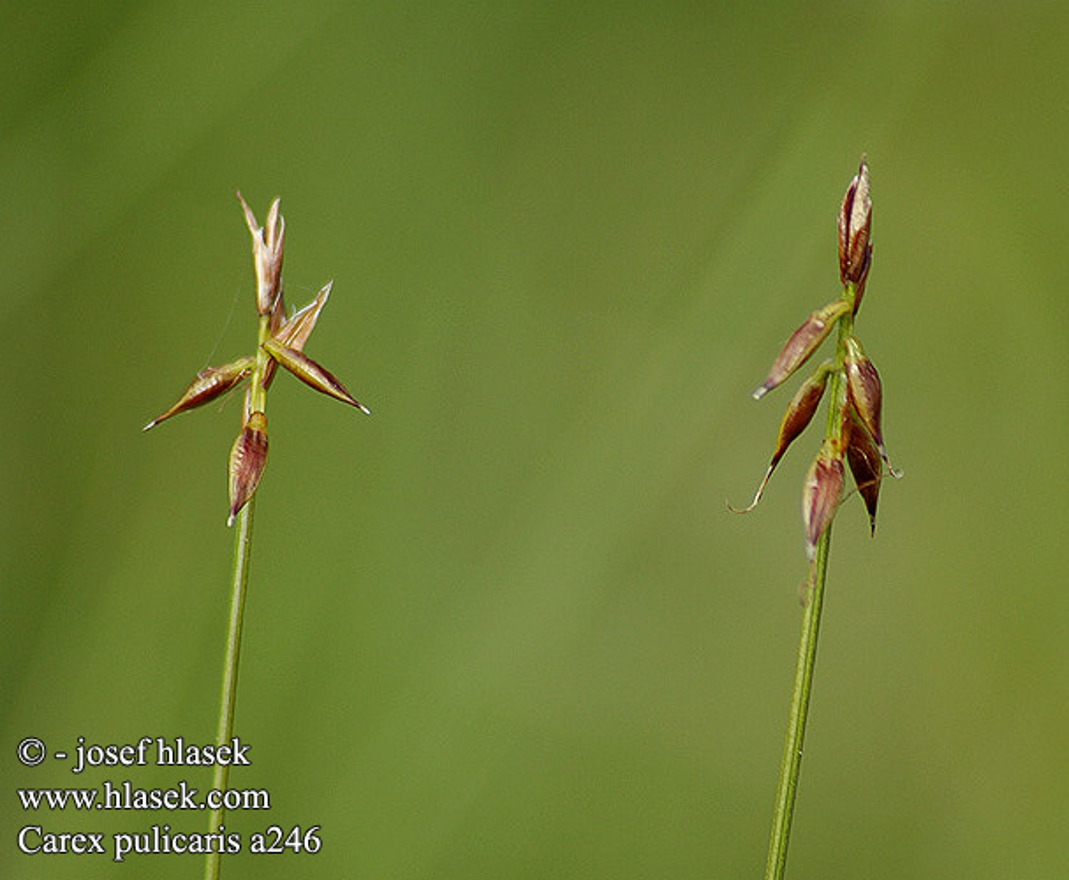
How far into the scene is the pointed utricle near (865, 393), counting from the camera?
A: 0.03m
B: 0.02m
C: 0.06m
C
How far does the flower spike near (844, 386) lie from the point of view of this shot?
A: 0.18m
B: 0.11m
C: 0.29m
D: 0.07m
D
How far back from the lens is the seed capsule near (793, 423)?
A: 0.03m
B: 0.07m
B
